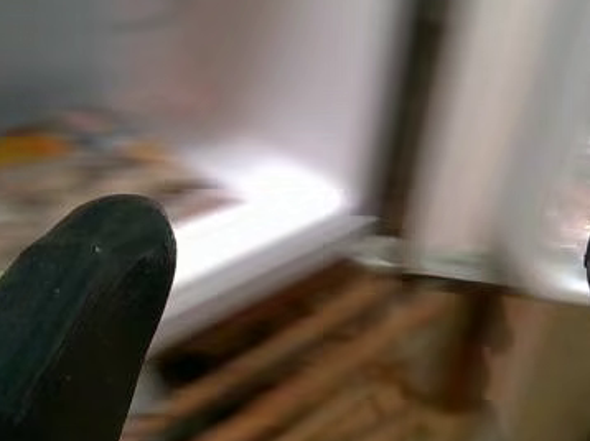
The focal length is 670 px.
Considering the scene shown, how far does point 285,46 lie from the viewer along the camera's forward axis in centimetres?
42.3

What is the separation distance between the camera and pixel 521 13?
310mm

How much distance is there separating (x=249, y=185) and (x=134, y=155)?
72mm

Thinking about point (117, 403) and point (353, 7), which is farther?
point (353, 7)

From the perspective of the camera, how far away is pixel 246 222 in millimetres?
387

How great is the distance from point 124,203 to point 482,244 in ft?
1.024

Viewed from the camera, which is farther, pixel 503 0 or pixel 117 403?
pixel 503 0

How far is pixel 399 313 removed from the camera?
407 mm

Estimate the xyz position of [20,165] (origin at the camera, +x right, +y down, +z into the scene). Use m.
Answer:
(-0.144, -0.029, 0.353)

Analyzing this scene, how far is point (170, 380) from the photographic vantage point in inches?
13.67

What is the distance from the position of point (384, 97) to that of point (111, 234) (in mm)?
321

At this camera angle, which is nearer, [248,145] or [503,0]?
[503,0]

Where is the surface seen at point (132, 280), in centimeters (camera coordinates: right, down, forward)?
(-2.0, 0.7, 8.4)

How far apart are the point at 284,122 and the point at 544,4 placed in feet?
0.637

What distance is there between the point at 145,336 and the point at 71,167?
0.296 m

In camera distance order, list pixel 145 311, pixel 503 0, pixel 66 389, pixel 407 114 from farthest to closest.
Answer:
1. pixel 407 114
2. pixel 503 0
3. pixel 145 311
4. pixel 66 389

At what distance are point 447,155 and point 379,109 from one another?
51mm

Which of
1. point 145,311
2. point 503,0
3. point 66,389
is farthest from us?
point 503,0

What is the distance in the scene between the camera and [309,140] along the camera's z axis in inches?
16.96

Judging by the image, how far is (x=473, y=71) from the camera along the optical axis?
1.108ft

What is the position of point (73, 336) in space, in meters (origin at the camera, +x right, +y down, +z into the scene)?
(-0.022, 0.011, 0.068)

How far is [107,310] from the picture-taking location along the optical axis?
2.97 inches

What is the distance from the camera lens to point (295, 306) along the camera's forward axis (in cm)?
41.7
